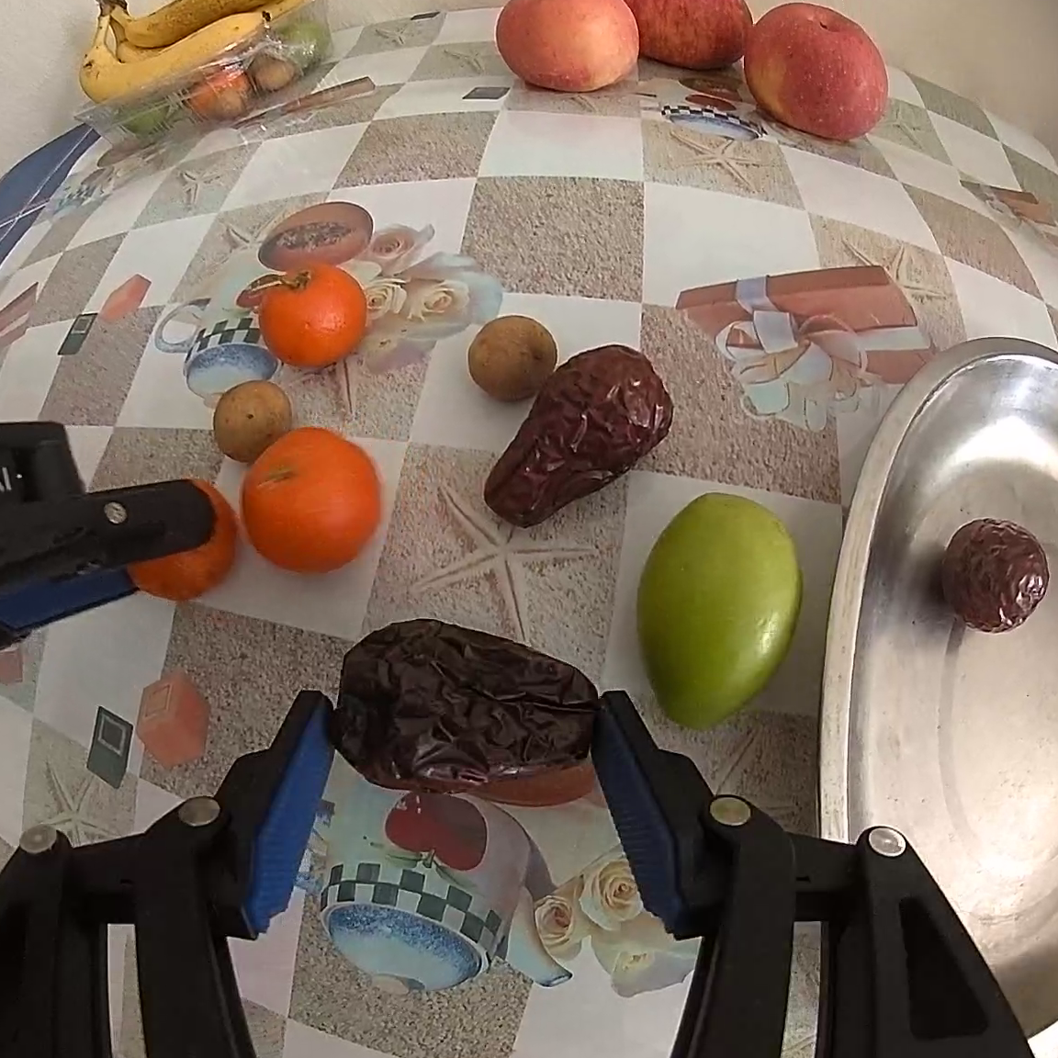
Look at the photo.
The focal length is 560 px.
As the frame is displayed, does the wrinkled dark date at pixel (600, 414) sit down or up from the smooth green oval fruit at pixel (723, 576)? Up.
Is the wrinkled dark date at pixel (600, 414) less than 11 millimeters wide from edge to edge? No.
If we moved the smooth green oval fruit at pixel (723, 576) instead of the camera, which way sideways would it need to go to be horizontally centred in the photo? Left.
